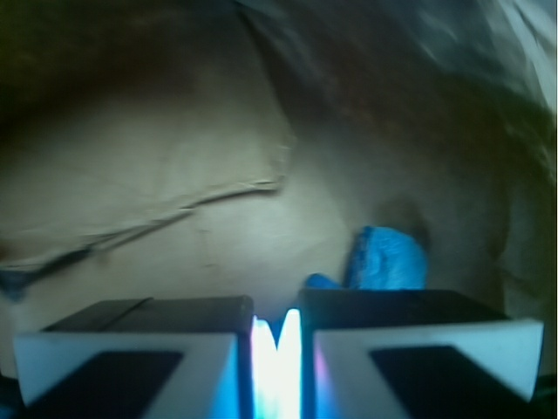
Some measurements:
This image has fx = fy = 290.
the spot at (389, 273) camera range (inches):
4.3
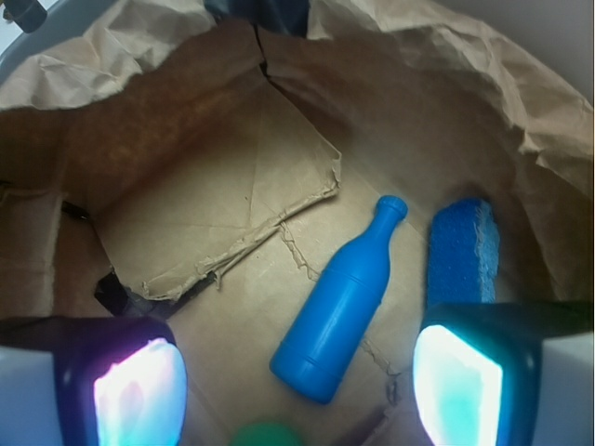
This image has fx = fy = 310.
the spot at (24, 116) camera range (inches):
3.8
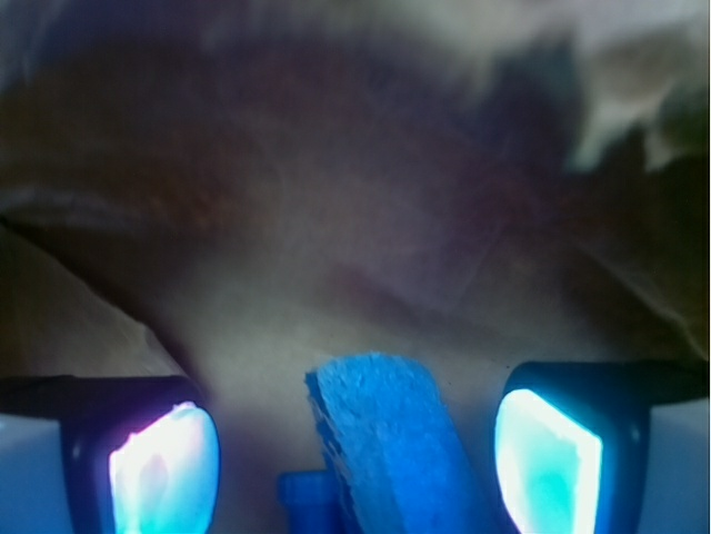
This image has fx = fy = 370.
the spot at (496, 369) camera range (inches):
3.8
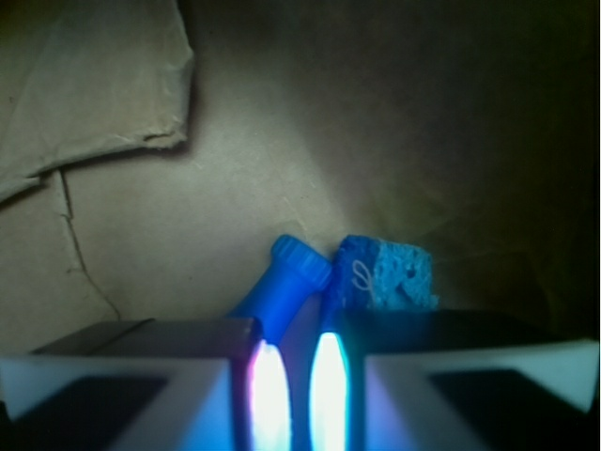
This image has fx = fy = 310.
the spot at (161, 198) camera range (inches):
3.4
